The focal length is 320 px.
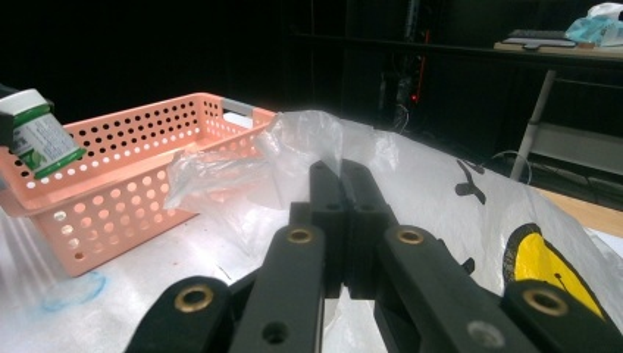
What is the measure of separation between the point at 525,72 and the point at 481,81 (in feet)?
0.680

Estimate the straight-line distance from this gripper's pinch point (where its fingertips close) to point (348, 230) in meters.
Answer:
0.031

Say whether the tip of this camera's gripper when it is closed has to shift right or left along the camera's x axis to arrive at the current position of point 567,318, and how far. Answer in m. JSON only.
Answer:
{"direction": "right", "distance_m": 0.033}

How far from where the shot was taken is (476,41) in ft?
5.659

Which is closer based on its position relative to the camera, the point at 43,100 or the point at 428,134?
the point at 43,100

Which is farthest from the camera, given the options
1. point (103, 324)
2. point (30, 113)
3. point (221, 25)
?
point (221, 25)

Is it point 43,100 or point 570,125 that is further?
point 570,125

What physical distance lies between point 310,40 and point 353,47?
26.3cm

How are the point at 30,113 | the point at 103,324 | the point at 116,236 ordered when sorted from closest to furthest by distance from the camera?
the point at 30,113
the point at 103,324
the point at 116,236

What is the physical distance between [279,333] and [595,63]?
106.6 centimetres

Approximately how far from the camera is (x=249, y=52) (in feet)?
4.867

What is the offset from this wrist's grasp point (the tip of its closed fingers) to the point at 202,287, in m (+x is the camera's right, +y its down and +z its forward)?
(-0.029, 0.014, -0.054)

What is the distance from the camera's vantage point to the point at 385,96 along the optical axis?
1937mm

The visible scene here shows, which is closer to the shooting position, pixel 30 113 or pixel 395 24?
pixel 30 113

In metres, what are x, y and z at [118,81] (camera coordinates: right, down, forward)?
(-0.614, -0.302, 1.011)

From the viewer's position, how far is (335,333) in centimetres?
23.5

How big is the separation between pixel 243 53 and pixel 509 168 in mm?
1418

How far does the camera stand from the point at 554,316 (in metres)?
0.052

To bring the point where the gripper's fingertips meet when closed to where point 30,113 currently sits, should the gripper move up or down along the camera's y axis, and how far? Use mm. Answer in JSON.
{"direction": "up", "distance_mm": 49}

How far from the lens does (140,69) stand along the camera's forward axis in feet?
3.493

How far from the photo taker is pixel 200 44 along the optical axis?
1246 mm

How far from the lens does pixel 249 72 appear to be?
1.526 meters

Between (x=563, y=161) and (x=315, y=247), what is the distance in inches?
71.44

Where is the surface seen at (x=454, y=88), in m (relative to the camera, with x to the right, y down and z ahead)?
(0.791, -0.481, 1.752)

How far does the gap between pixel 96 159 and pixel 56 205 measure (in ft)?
0.709

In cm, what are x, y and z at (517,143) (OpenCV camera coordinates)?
(101.0, -16.1, 155.0)

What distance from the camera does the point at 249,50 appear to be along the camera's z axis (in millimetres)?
1481
